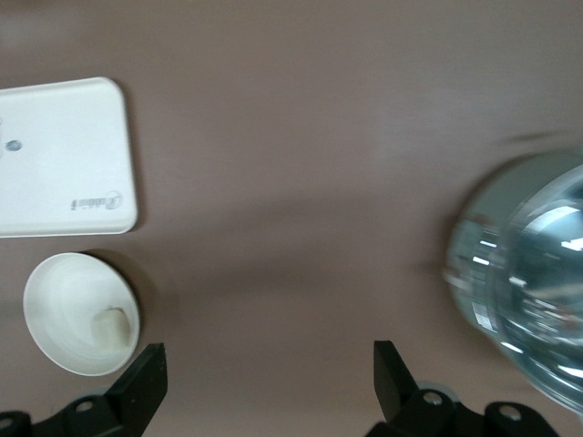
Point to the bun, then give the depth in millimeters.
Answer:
[114,327], 533 millimeters

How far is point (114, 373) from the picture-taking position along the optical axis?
21.95 inches

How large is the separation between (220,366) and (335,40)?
0.481 metres

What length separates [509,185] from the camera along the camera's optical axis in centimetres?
36.2

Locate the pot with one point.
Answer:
[528,291]

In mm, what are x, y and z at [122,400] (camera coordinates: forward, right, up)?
(113, -55, -58)

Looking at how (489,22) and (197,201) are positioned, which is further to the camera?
(197,201)

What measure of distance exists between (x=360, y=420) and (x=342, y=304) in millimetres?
175

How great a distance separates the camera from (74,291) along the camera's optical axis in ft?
1.772

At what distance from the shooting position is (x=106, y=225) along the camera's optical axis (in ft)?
1.707

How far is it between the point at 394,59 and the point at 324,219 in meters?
0.213

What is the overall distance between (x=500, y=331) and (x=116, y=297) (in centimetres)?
50.1

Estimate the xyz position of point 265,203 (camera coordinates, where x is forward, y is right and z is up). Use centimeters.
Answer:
(47.9, -3.8, 2.2)

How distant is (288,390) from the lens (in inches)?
20.27

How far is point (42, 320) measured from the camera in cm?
54.5

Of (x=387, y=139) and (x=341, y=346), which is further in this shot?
(x=341, y=346)

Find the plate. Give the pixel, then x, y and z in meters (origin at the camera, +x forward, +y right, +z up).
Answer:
(55,305), at (0.545, -0.373, -0.134)

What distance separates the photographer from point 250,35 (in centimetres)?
44.8

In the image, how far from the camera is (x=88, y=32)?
489mm

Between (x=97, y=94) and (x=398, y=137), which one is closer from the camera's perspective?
(x=398, y=137)
